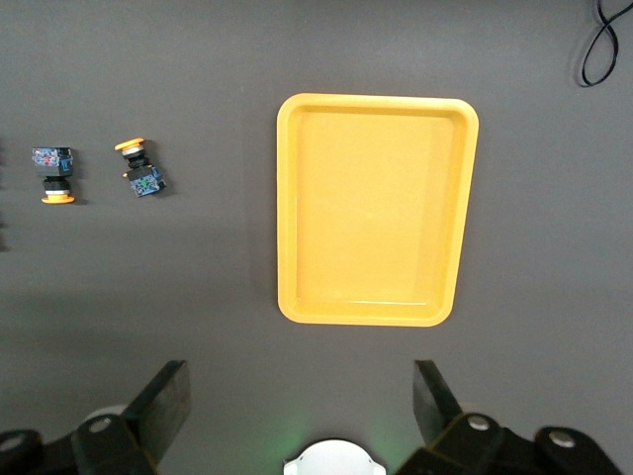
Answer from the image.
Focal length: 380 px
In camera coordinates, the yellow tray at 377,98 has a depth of 0.50 meters.
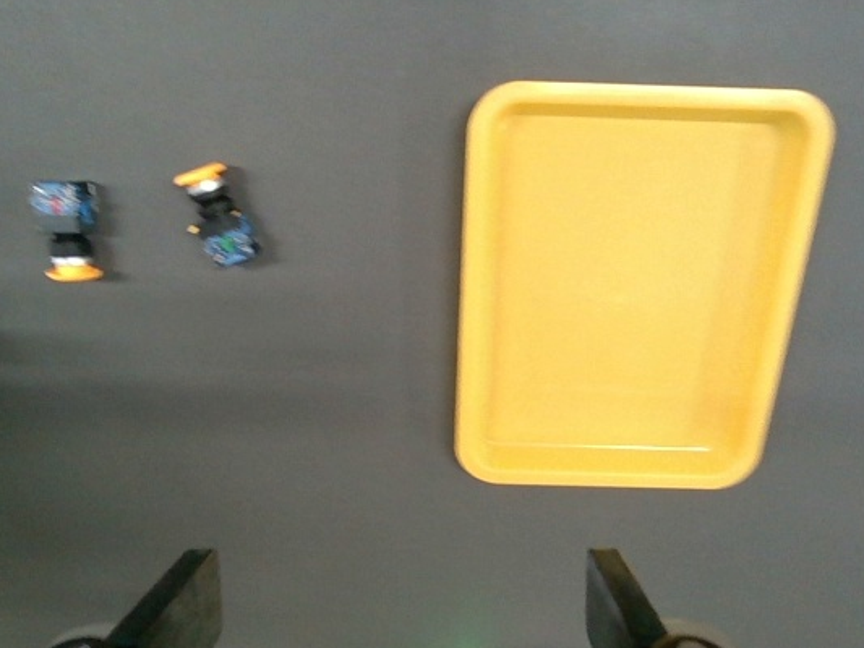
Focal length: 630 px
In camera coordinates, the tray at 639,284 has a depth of 0.52 meters.
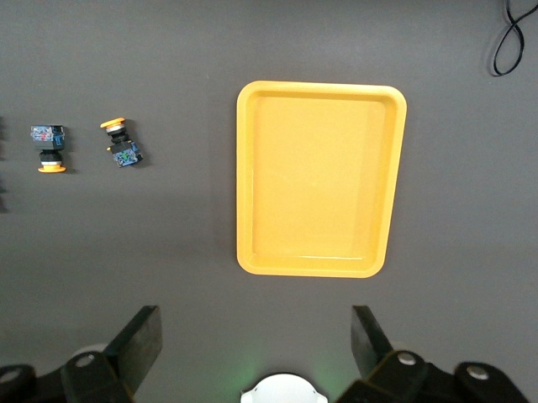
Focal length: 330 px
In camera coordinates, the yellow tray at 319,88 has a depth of 0.50 meters.
